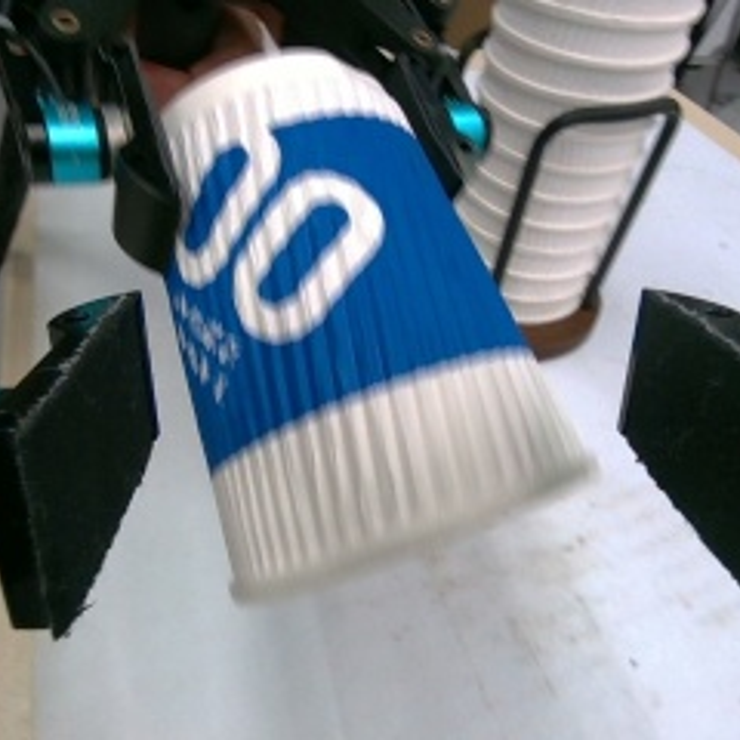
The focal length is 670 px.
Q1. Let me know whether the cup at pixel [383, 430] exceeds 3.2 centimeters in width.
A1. yep

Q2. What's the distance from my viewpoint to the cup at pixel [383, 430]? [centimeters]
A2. 10.0 centimeters

